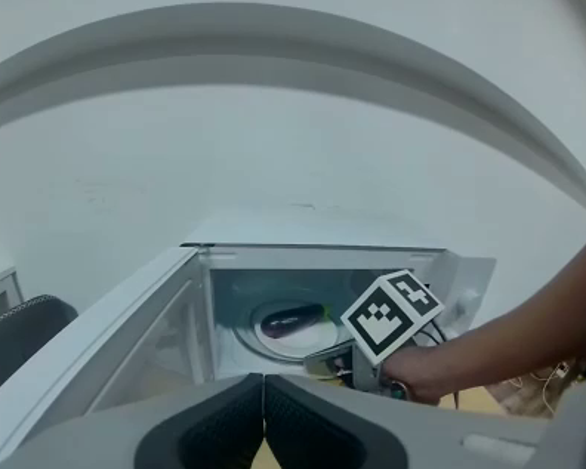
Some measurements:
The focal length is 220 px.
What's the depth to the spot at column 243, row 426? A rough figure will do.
Roughly 7 centimetres.
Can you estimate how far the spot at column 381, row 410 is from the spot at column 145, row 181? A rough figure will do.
Roughly 74 centimetres.
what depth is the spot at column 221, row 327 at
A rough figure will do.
Around 38 centimetres.
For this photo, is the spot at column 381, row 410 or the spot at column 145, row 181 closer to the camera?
the spot at column 381, row 410
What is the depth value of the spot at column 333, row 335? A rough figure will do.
Around 41 centimetres.
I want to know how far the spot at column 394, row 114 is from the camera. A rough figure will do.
Estimated at 70 centimetres.
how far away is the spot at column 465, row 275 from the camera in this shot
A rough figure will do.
About 28 centimetres from the camera.
